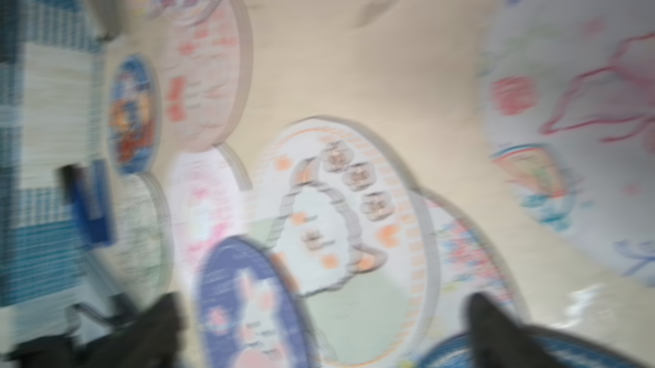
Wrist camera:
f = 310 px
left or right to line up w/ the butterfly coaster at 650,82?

Right.

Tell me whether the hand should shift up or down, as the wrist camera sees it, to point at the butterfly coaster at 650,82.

Up.

